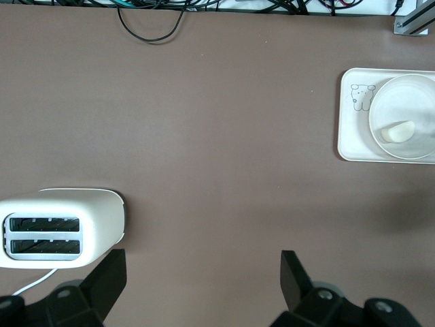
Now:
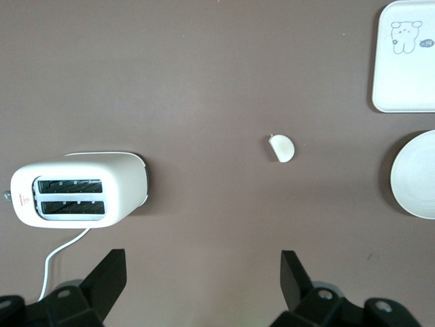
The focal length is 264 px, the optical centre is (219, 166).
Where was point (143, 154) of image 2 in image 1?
[122, 192]
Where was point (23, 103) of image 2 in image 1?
[1, 136]
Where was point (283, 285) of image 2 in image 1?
on the gripper
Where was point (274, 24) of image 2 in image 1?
[252, 79]
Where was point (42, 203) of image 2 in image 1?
[12, 241]
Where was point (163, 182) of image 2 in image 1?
[141, 220]
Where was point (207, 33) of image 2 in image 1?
[191, 82]
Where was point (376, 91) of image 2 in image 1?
[341, 142]
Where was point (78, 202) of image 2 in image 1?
[51, 240]
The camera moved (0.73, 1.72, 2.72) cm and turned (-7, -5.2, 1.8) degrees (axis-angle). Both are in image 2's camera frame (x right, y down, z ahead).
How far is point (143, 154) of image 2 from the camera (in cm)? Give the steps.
Match in image 1: (122, 192)
Lens distortion: small
With the camera's turn undone = (122, 192) rotated by (7, 5.2, -1.8) degrees = (149, 162)
Disparity in y = 162 − 154 = 8 px, too small to triangulate
Estimated depth ≈ 63.4 cm
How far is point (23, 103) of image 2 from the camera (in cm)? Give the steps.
Match in image 1: (1, 136)
Lens distortion: small
With the camera's turn undone = (1, 136) rotated by (7, 5.2, -1.8) degrees = (34, 112)
Disparity in x = 34 − 23 = 11 px
Pixels from centre = 34 − 219 = -185 px
Depth = (focal length × move right − pixels from centre × move ahead) / disparity = (264 × 0.73 − (-185) × 2.72) / 11 = (192.72 − (-503.2)) / 11 = 695.92 / 11 = 63.3 cm
